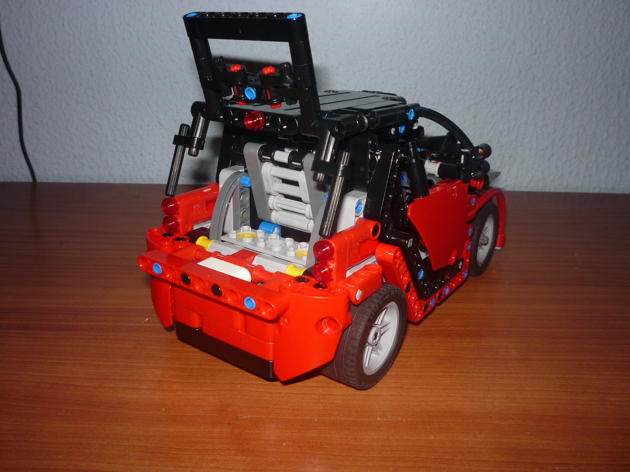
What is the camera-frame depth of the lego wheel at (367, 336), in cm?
23.6
